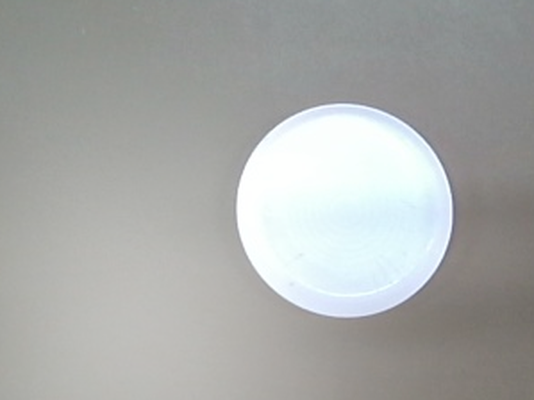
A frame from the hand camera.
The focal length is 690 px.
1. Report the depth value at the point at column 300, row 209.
roughly 61 cm
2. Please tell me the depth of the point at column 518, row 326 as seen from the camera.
roughly 59 cm
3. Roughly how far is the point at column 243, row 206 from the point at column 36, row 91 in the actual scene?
roughly 21 cm
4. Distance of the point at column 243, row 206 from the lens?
roughly 61 cm
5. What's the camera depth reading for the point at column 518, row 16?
roughly 55 cm
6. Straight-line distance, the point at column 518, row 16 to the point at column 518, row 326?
roughly 27 cm
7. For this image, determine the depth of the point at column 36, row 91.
roughly 65 cm
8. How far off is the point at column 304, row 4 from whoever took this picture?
roughly 59 cm
